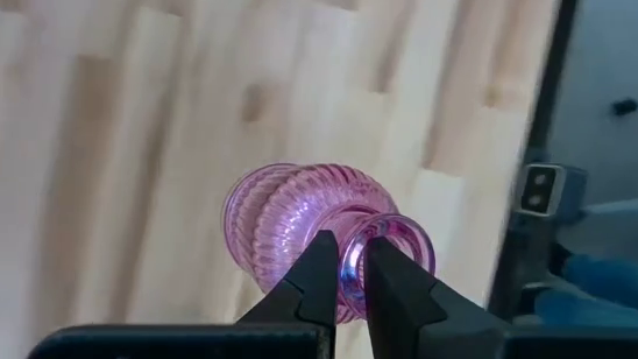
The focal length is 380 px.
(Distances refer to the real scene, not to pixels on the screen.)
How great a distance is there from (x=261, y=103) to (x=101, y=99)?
13.2 cm

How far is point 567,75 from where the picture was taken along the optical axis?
0.365 m

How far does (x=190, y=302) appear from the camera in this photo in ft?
1.067

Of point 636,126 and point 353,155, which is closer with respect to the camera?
point 353,155

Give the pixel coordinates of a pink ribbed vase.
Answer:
[306, 224]

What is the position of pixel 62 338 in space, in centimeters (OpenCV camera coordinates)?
(-2.4, 1.5, 3.5)

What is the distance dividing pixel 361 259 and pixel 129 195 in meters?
0.278

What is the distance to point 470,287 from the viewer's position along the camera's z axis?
35.4 cm

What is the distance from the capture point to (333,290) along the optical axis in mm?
71

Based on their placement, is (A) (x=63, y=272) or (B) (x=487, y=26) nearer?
(A) (x=63, y=272)

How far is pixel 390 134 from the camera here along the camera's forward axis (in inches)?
13.41

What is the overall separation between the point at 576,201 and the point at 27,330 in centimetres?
46.8

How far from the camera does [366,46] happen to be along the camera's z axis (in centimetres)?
33.6

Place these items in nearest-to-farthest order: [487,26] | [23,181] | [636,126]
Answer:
[23,181] → [487,26] → [636,126]

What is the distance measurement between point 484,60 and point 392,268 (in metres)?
0.328

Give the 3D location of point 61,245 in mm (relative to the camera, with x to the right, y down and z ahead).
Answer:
(-216, 55, 312)

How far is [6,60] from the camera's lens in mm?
303

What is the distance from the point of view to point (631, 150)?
1168mm
